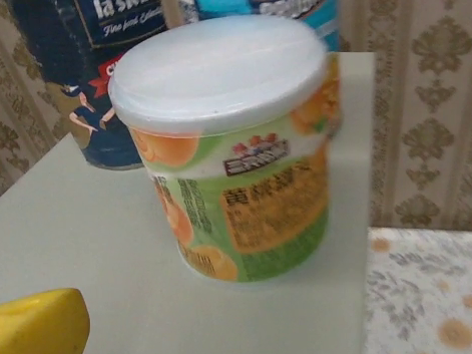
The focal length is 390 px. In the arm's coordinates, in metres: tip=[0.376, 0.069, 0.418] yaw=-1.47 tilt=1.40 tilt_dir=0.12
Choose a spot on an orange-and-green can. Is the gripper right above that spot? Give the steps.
Orange-and-green can: at (236, 188)
Going straight down, the gripper lands: below the image
Error right in the image ≈ -0.015 m
Error up in the image ≈ 0.045 m
Image right, in the arm's axes = (cos(yaw), sin(yaw)) = (cos(-1.47), sin(-1.47)) = (0.101, -0.995)
Image up, in the arm's axes = (-sin(yaw), cos(yaw)) = (0.995, 0.101)
Move = error right × image right + error up × image up = -0.015 × (0.101, -0.995) + 0.045 × (0.995, 0.101) = (0.043, 0.019) m
Goal = tip + move = (0.376, 0.069) + (0.043, 0.019) = (0.419, 0.088) m
Length of the move = √(0.043² + 0.019²) = 0.047 m
Lined up (within 0.02 m)? 0.047 ≥ 0.02, so no
